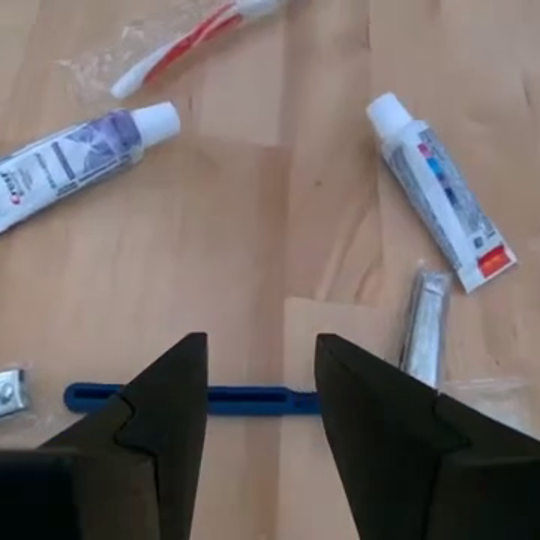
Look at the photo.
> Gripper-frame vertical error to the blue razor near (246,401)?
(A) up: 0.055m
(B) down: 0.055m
B
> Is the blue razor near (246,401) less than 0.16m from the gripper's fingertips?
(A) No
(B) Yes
B
